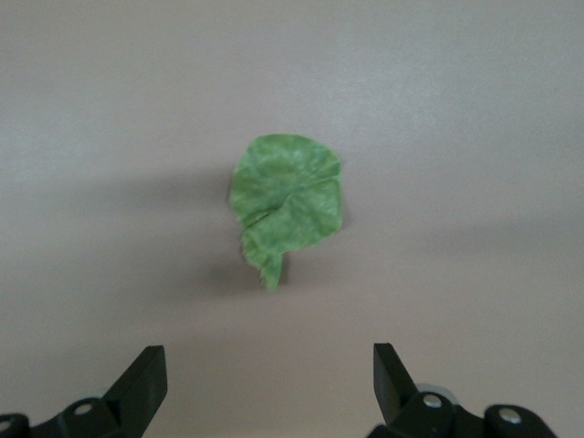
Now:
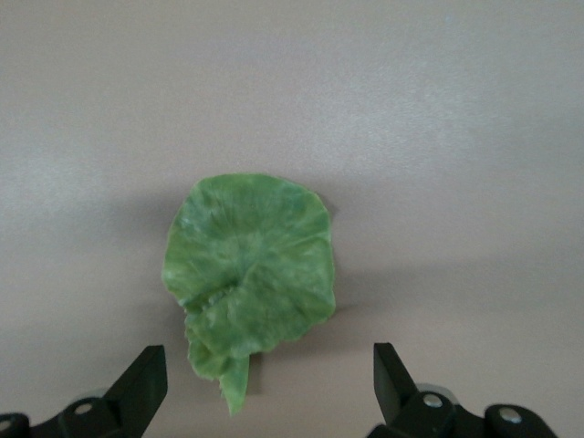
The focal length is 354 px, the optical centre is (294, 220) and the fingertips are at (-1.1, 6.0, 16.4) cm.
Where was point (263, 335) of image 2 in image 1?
[293, 240]
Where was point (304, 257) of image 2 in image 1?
[323, 191]
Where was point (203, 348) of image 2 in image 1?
[253, 247]
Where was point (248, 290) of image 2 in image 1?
[286, 210]
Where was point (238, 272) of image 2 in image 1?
[279, 199]
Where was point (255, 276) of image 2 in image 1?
[291, 202]
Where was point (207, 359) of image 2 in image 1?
[256, 254]
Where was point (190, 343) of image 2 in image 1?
[245, 244]
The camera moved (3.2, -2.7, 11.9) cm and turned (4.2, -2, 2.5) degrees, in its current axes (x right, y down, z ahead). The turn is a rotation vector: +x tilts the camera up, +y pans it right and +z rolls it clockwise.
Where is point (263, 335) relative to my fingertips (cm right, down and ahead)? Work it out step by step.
Same point in image 1: (293, 240)
Lens distortion: small
Corrected for the turn = (293, 240) rotated by (-4.2, 2, -2.5) degrees = (307, 266)
Parallax in y = 266 − 335 = -69 px
Pixels from centre = 266 − 220 = 46 px
Depth = (focal length × move down − pixels from centre × move ahead) ÷ parallax = (354 × (-2.7) − 46 × 11.9) ÷ (-69) = (-955.8 − 547.4) ÷ (-69) = -1503.2 ÷ (-69) = 21.8 cm
Right of the camera = (x − centre x) × depth ÷ focal length = (263 − 294) × 21.8 ÷ 354 = -1.9 cm
Down from the camera = (y − centre y) × depth ÷ focal length = (335 − 220) × 21.8 ÷ 354 = 7.1 cm
Offset = (right, down, depth) − fingertips = (-1.9, 7.1, 21.8) − (-1.1, 6.0, 16.4) = (-0.8, 1.1, 5.4) cm
Would closing now pinch that exact spot? no
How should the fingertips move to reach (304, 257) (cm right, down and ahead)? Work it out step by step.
Same point in image 1: (323, 191)
Lens distortion: small
Corrected for the turn = (323, 191) rotated by (-4.2, 2, -2.5) degrees = (335, 215)
Parallax in y = 215 − 257 = -42 px
Pixels from centre = 215 − 220 = -5 px
Depth = (focal length × move down − pixels from centre × move ahead) ÷ parallax = (354 × (-2.7) − (-5) × 11.9) ÷ (-42) = (-955.8 − (-59.5)) ÷ (-42) = -896.3 ÷ (-42) = 21.3 cm
Right of the camera = (x − centre x) × depth ÷ focal length = (304 − 294) × 21.3 ÷ 354 = 0.6 cm
Down from the camera = (y − centre y) × depth ÷ focal length = (257 − 220) × 21.3 ÷ 354 = 2.2 cm
Offset = (right, down, depth) − fingertips = (0.6, 2.2, 21.3) − (-1.1, 6.0, 16.4) = (1.7, -3.8, 4.9) cm
Would closing now pinch that exact spot? no
